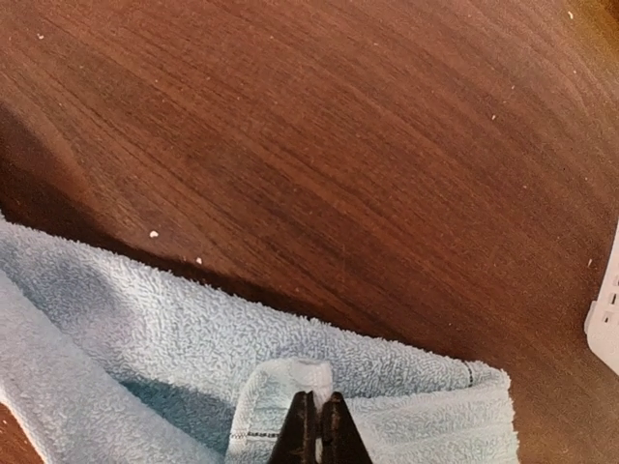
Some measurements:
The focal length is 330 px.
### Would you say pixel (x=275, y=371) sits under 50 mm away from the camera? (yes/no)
no

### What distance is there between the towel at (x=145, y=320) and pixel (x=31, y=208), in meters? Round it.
~0.08 m

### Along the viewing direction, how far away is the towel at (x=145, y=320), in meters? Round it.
~0.11 m

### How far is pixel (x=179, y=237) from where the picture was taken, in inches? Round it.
~5 in

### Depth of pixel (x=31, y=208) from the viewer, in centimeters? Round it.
~11 cm

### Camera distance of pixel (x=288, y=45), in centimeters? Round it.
~13 cm

